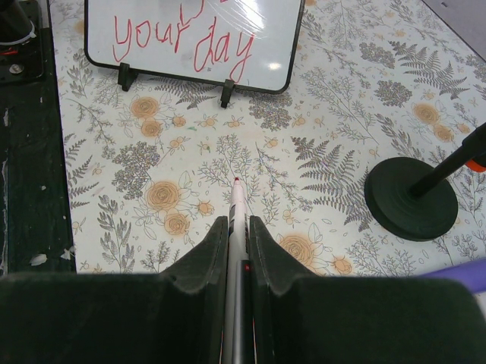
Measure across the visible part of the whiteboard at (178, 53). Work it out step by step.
Physical size ~ 30.1 cm
Edges: (85, 53), (295, 53)
Size in the image = 295 - 85 = 210 px
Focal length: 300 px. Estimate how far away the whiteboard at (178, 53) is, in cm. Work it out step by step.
Distance from the camera = focal length * physical size / size in the image = 300 * 30.1 / 210 = 43.0 cm
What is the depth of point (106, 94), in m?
0.435
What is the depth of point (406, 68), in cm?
50.3
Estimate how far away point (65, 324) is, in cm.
3.1
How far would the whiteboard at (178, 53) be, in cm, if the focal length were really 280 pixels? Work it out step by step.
Distance from the camera = focal length * physical size / size in the image = 280 * 30.1 / 210 = 40.1 cm
